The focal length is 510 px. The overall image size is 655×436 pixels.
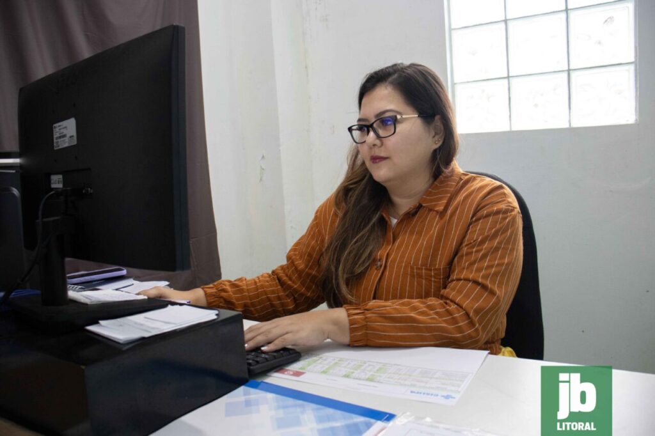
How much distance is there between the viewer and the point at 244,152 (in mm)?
2697

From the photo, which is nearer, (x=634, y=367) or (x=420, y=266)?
(x=420, y=266)

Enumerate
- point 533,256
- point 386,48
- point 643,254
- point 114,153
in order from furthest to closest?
point 386,48 > point 643,254 > point 533,256 > point 114,153

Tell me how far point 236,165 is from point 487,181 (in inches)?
64.0

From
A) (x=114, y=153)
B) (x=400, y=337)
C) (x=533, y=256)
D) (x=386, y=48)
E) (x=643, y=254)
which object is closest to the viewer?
(x=114, y=153)

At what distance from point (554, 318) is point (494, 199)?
1.29 metres

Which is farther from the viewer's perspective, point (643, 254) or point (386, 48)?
point (386, 48)

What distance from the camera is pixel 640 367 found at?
6.85ft

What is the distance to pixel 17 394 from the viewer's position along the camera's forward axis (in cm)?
79

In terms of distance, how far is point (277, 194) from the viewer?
2.67 metres

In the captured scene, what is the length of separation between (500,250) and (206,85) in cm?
180

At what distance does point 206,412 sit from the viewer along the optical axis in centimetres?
78

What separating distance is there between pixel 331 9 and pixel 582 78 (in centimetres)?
128

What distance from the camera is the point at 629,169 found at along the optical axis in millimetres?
2023

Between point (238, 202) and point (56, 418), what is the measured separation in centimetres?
198

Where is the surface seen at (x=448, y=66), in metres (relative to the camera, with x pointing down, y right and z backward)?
(-0.72, 0.58, -2.41)

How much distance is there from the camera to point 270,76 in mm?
2588

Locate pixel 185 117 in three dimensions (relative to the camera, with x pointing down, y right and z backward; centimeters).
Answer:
(-13, -19, -66)

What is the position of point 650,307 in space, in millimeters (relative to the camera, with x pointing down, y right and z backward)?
(361, 1310, -2049)

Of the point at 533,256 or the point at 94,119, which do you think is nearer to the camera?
the point at 94,119

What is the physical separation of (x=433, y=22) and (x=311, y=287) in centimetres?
152

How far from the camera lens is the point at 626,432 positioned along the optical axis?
26.0 inches

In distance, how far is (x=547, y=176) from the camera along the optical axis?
7.18ft
